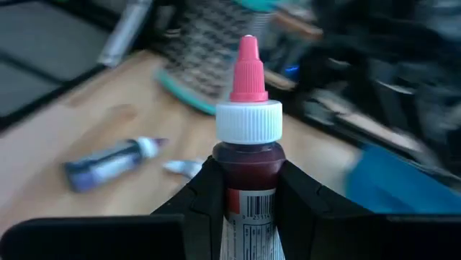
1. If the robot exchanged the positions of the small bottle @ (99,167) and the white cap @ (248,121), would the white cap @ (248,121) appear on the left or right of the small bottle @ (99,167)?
Left
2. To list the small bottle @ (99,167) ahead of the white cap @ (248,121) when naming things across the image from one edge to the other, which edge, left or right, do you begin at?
Left
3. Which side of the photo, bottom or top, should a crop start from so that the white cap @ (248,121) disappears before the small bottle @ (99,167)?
Top
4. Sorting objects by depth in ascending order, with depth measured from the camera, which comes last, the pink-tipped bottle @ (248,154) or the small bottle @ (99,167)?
The small bottle
